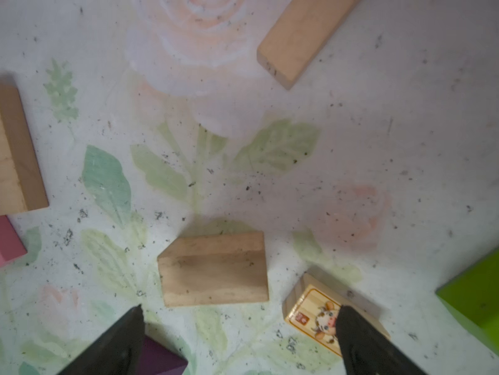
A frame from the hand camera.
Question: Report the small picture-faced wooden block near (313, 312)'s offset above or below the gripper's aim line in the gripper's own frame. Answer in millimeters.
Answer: For the arm to point straight at the small picture-faced wooden block near (313, 312), its up/down shift in the end effector's frame is 28 mm down.

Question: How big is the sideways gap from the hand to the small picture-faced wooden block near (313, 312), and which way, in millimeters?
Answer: Roughly 46 mm right for the small picture-faced wooden block near (313, 312).

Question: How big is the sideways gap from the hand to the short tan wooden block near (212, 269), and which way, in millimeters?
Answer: Roughly 14 mm left for the short tan wooden block near (212, 269).

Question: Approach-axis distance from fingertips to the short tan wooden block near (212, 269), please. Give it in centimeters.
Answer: 2.6 cm ahead.

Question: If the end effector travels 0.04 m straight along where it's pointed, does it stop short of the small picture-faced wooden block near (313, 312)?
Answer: no

